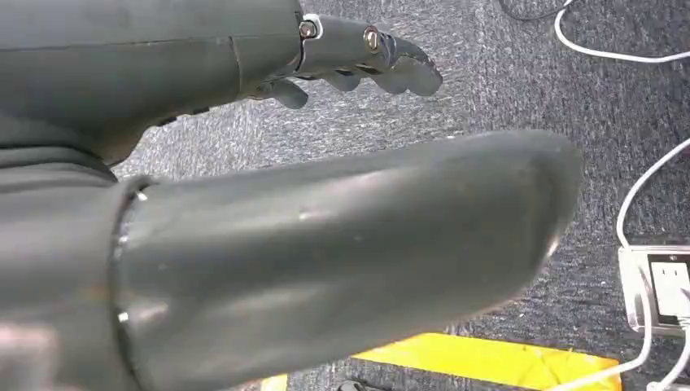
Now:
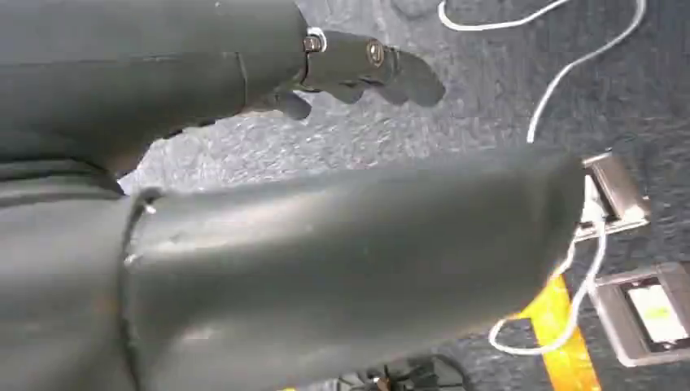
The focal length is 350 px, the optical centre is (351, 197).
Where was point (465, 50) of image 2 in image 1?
[573, 75]
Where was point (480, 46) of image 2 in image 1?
[593, 75]
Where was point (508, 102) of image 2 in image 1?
[609, 150]
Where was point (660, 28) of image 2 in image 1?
out of view
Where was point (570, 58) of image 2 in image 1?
out of view
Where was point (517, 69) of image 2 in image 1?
[632, 115]
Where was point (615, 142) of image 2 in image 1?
out of view
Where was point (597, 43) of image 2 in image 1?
out of view
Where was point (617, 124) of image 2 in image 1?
out of view
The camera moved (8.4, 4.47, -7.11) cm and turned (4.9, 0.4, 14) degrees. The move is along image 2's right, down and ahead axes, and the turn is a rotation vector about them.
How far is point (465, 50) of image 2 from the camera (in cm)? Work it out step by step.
Same point in image 1: (573, 75)
Lens distortion: small
Without the rotation = (573, 75) rotated by (-4.9, -0.4, -14) degrees = (532, 60)
Parallax in x = 532 − 465 = 67 px
Pixels from centre = 532 − 351 = 181 px
Depth = (focal length × move right − pixels from centre × move ahead) ÷ parallax = (350 × 8.4 − 181 × (-7.11)) ÷ 67 = (2940 − (-1286.91)) ÷ 67 = 4226.91 ÷ 67 = 63.1 cm
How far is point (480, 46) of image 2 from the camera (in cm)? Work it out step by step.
Same point in image 1: (593, 75)
Lens distortion: small
Without the rotation = (593, 75) rotated by (-4.9, -0.4, -14) degrees = (550, 56)
Parallax in x = 550 − 480 = 70 px
Pixels from centre = 550 − 351 = 199 px
Depth = (focal length × move right − pixels from centre × move ahead) ÷ parallax = (350 × 8.4 − 199 × (-7.11)) ÷ 70 = (2940 − (-1414.89)) ÷ 70 = 4354.89 ÷ 70 = 62.2 cm
